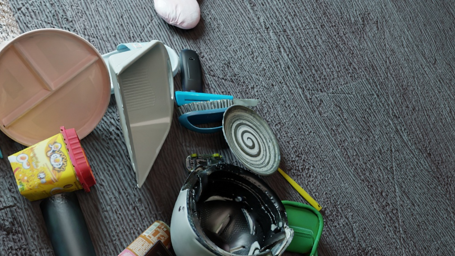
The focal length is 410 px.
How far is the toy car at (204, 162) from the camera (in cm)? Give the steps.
Edge pixels: (185, 167), (222, 156)
Actual size parallel to the image plane: about 8.3 cm
Size in pixels = sqrt((222 - 185)^2 + (167 - 156)^2) = 39 px
Depth = focal length * actual size / size in pixels = 410 * 8.3 / 39 = 87.3 cm
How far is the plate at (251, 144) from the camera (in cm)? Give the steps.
Edge pixels: (229, 107), (272, 173)
Actual size parallel to the image plane: about 17.7 cm
Size in pixels = sqrt((272 - 229)^2 + (173 - 107)^2) = 79 px
Depth = focal length * actual size / size in pixels = 410 * 17.7 / 79 = 91.9 cm
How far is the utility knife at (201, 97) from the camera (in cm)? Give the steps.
Edge pixels: (175, 100), (258, 100)
Actual size parallel to the image plane: about 19.6 cm
Size in pixels = 258 - 175 = 83 px
Depth = focal length * actual size / size in pixels = 410 * 19.6 / 83 = 96.8 cm
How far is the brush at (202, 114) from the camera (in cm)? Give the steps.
Edge pixels: (178, 109), (233, 104)
Actual size parallel to the image plane: about 12.4 cm
Size in pixels = sqrt((233 - 178)^2 + (109 - 104)^2) = 55 px
Depth = focal length * actual size / size in pixels = 410 * 12.4 / 55 = 92.4 cm
